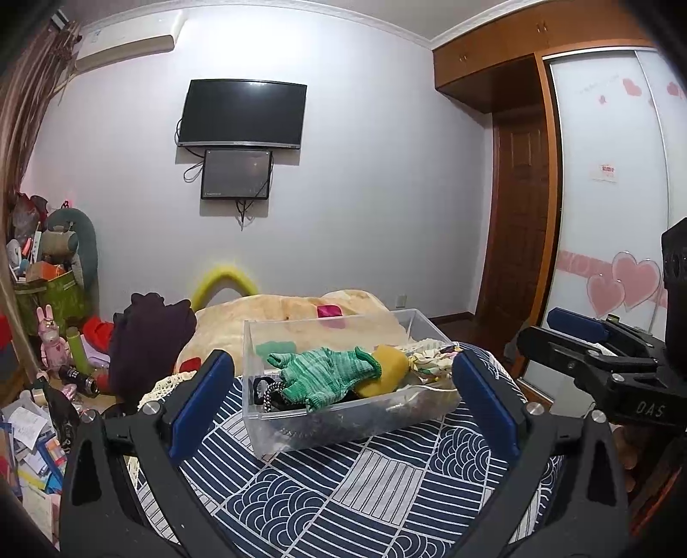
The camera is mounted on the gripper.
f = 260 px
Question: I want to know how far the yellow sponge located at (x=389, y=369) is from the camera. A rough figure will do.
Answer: 0.3 m

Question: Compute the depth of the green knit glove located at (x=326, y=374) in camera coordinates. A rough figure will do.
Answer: 0.2 m

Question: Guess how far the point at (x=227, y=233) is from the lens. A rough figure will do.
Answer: 1.4 m

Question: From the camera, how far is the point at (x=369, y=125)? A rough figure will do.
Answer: 1.6 m

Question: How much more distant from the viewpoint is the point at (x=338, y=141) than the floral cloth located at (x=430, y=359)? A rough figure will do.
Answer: 1.3 m

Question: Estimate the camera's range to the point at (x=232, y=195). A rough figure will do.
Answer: 1.3 m

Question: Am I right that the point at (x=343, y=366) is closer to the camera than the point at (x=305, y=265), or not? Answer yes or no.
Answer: Yes

